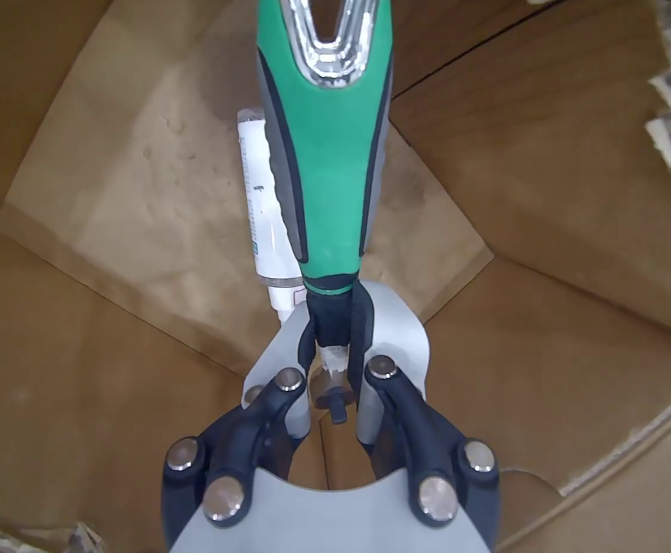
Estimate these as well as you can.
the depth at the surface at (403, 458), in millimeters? 67 millimeters
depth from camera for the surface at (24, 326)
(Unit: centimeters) 14.7 centimeters
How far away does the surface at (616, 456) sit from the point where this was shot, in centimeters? 11.2 centimeters
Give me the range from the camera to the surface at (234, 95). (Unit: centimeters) 17.1 centimeters
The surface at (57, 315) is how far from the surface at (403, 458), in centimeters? 21.0 centimeters
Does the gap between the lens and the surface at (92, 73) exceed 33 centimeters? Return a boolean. false
